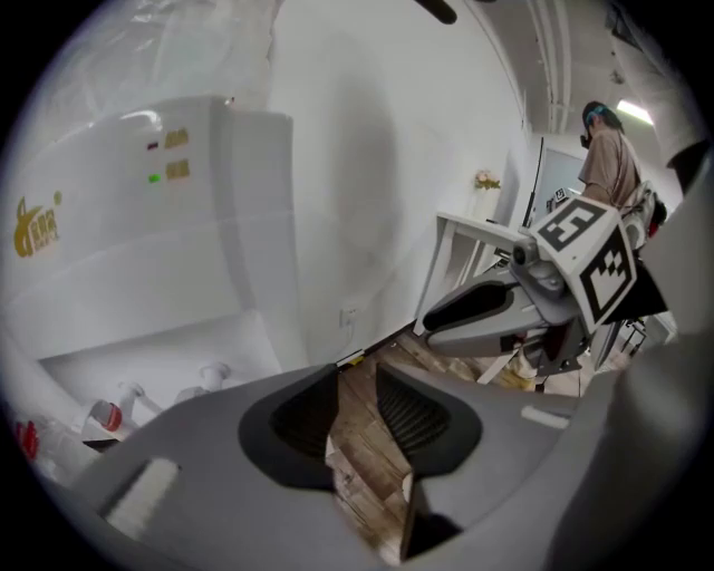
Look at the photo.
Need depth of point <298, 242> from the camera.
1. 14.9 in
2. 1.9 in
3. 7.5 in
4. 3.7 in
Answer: 1
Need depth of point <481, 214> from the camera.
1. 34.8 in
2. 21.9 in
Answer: 1
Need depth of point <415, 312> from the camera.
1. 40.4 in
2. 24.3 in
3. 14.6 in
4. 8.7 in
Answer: 1
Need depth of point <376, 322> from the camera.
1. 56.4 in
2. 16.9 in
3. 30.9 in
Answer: 3
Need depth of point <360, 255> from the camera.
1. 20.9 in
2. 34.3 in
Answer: 1
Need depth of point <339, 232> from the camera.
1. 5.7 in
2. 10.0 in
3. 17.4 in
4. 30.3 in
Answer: 3
